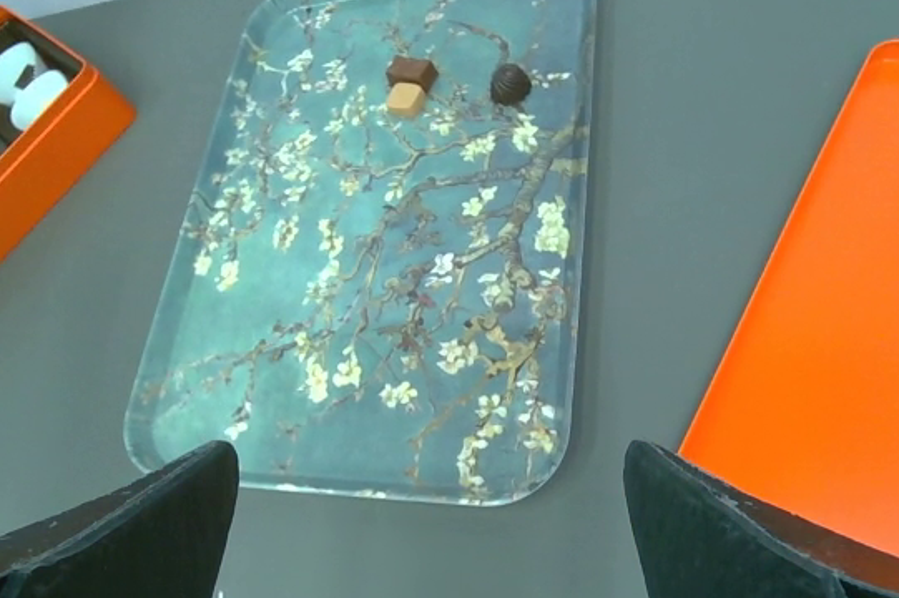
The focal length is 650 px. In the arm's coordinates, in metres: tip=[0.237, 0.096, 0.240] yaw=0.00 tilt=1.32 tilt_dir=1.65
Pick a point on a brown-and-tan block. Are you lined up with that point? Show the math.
Brown-and-tan block: pixel (409, 82)
Going straight down, the gripper lands at: (560, 578)
Offset right in the image ≈ -0.083 m
Offset up in the image ≈ 0.363 m
Image right, in the arm's axes = (cos(yaw), sin(yaw)) = (cos(0.00), sin(0.00)) = (1.000, 0.000)
Image up, in the arm's axes = (-sin(yaw), cos(yaw)) = (0.000, 1.000)
Move = offset right × image right + offset up × image up = -0.083 × (1.000, 0.000) + 0.363 × (0.000, 1.000) = (-0.083, 0.363) m
Goal = tip + move = (0.237, 0.096) + (-0.083, 0.363) = (0.154, 0.459) m
Length of the move = √((-0.083)² + 0.363²) = 0.372 m
Lined up (within 0.02 m)? 0.372 ≥ 0.02, so no
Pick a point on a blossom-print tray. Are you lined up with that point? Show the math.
Blossom-print tray: pixel (379, 294)
Going straight down, the gripper lands at: (560, 578)
Offset right in the image ≈ -0.106 m
Offset up in the image ≈ 0.188 m
Image right, in the arm's axes = (cos(yaw), sin(yaw)) = (cos(0.00), sin(0.00)) = (1.000, 0.000)
Image up, in the arm's axes = (-sin(yaw), cos(yaw)) = (0.000, 1.000)
Move = offset right × image right + offset up × image up = -0.106 × (1.000, 0.000) + 0.188 × (0.000, 1.000) = (-0.106, 0.188) m
Goal = tip + move = (0.237, 0.096) + (-0.106, 0.188) = (0.131, 0.284) m
Length of the move = √((-0.106)² + 0.188²) = 0.216 m
Lined up (within 0.02 m)? 0.216 ≥ 0.02, so no
